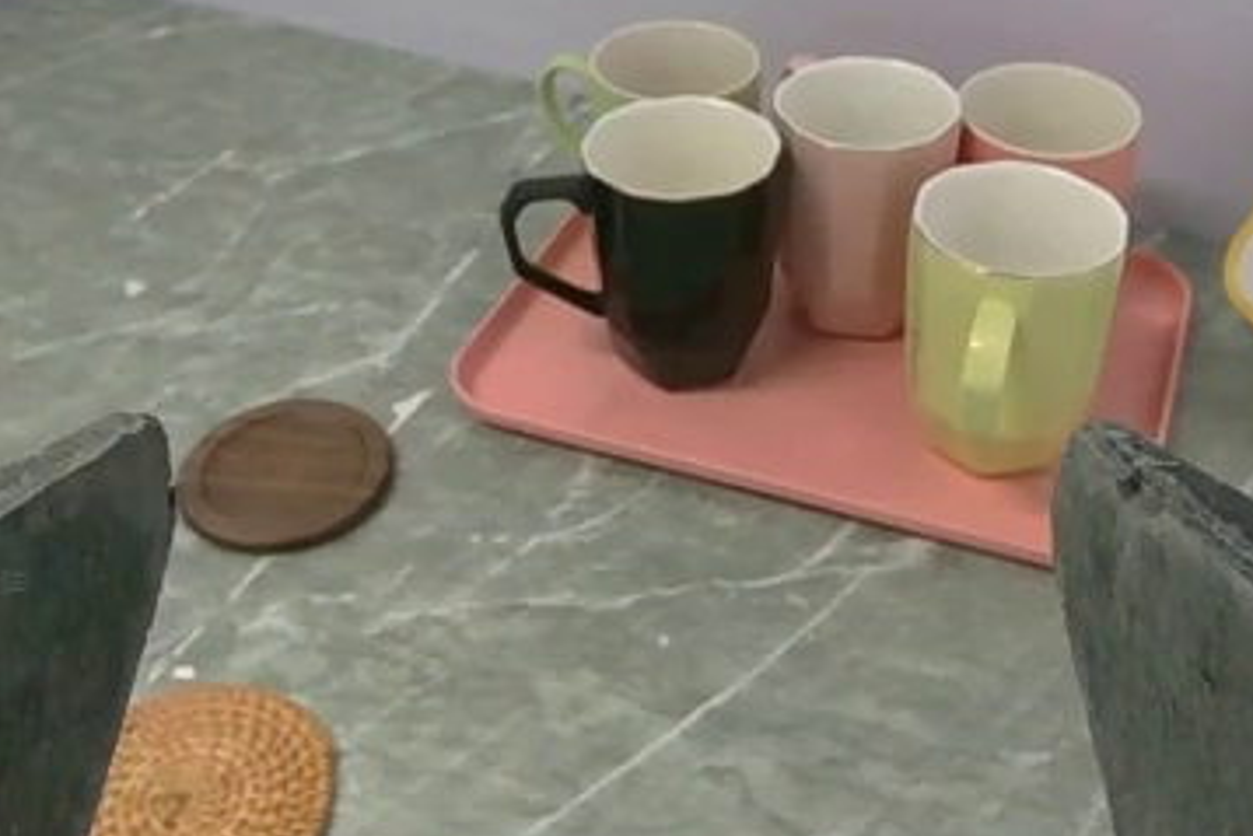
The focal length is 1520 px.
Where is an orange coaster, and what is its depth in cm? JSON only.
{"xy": [211, 820], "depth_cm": 50.2}
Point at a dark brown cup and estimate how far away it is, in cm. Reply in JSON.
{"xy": [677, 194], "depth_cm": 65.1}
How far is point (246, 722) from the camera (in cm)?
53.7
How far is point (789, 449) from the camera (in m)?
0.651
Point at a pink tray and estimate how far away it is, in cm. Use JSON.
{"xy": [799, 435], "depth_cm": 65.9}
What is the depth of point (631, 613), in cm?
58.1
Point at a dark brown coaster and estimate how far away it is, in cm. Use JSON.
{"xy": [285, 480], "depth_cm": 63.8}
